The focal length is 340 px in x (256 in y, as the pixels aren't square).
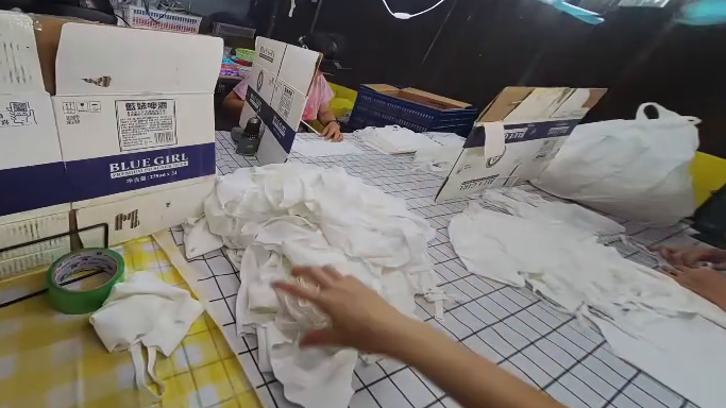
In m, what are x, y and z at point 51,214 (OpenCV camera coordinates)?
(-0.422, 0.035, 0.392)

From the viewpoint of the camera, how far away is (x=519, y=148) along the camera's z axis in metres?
1.220

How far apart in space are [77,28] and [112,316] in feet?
1.518

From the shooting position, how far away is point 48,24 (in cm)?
25.4

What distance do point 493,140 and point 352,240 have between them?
0.615m

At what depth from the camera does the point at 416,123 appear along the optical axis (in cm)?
243.3

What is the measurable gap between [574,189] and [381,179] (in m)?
0.772

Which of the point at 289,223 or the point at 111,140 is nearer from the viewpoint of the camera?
the point at 111,140

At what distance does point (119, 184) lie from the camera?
0.447 metres

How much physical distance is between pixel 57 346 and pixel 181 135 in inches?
15.35

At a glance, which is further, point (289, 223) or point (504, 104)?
point (504, 104)

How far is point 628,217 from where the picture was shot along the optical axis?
1.508 metres

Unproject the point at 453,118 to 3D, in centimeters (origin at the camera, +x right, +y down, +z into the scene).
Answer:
(60.3, -76.9, 241.2)

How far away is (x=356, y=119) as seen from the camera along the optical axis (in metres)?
2.689

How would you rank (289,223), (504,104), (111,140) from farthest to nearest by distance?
(504,104) > (289,223) > (111,140)

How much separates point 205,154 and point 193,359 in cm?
37.6

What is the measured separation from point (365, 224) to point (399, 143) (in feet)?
3.430

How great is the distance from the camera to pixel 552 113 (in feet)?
3.807

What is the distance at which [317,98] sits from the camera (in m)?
1.562

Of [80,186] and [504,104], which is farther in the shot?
[504,104]

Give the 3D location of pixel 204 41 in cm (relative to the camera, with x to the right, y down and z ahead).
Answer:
(-22.1, -31.3, 40.3)

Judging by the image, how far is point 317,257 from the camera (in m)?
0.558

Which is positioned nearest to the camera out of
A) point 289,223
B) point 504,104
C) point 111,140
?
point 111,140
